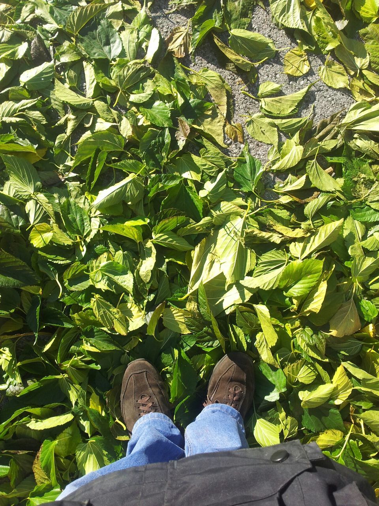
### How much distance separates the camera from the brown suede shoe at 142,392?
About 97cm.

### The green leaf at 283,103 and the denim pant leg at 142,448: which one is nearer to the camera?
It's the denim pant leg.

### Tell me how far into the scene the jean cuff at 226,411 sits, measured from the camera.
About 94cm from the camera.

